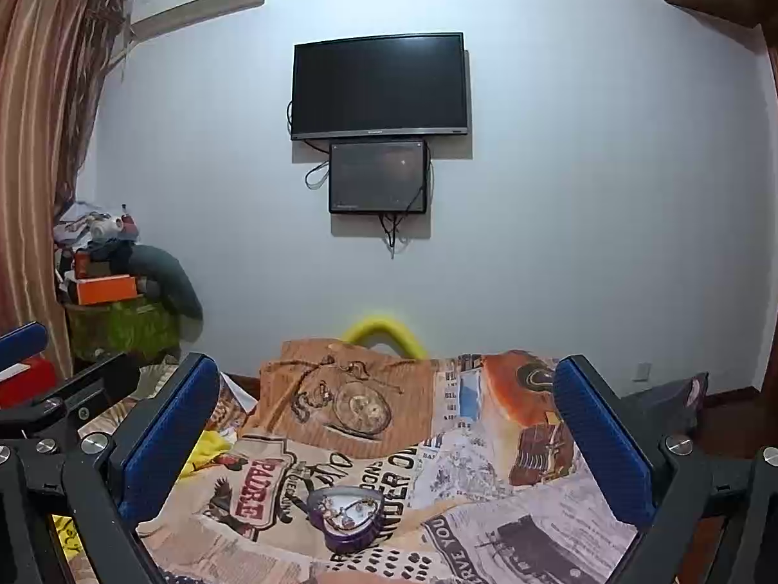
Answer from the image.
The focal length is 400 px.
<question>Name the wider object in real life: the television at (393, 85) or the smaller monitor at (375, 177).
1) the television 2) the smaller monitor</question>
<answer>1</answer>
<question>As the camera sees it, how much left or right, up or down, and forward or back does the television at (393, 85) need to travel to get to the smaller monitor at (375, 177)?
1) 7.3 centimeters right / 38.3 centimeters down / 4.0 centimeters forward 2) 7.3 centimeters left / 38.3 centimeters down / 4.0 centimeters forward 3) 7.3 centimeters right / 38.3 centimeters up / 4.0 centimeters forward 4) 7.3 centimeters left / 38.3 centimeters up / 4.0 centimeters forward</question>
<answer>2</answer>
